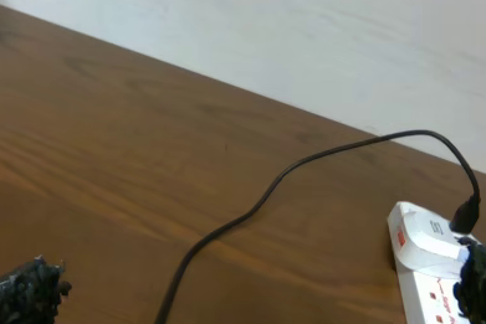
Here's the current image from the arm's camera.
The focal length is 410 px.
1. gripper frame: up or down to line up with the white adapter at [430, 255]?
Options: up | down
down
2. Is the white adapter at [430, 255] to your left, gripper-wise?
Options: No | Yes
No
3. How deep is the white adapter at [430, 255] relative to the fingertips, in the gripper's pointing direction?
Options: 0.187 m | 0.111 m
0.187 m
